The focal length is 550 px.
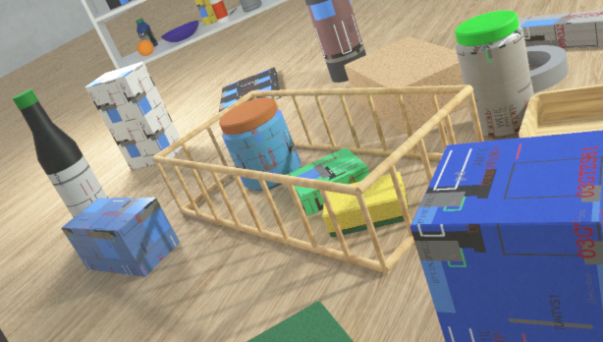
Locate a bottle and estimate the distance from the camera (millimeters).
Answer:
[60, 156], 769 millimeters

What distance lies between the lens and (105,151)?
119.9 cm

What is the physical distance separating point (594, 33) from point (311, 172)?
17.33 inches

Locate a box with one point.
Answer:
[135, 114]

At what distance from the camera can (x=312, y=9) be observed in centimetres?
99.4

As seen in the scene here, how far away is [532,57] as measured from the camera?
31.77 inches

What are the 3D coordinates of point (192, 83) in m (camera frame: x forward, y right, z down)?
(1.467, -0.291, -0.235)

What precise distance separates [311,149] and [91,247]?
0.340 meters

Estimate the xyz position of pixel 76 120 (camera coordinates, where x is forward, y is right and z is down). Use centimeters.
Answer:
(158.5, -66.2, -14.9)

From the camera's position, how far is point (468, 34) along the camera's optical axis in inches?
24.48

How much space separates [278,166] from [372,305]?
11.69 inches

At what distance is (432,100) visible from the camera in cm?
62.7

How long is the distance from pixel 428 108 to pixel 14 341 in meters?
0.605

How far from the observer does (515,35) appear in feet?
2.029

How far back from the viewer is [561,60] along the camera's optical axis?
2.438ft

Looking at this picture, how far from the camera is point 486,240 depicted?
240 millimetres

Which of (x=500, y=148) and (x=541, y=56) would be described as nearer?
(x=500, y=148)
